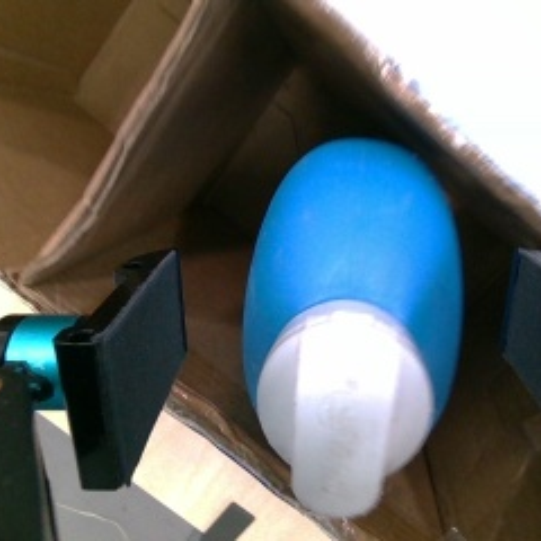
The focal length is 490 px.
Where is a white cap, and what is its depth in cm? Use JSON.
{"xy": [346, 397], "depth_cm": 8.5}
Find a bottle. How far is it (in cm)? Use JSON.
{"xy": [352, 291], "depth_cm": 10.4}
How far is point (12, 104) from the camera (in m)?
0.209
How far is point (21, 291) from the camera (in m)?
0.122
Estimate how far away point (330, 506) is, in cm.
8.5
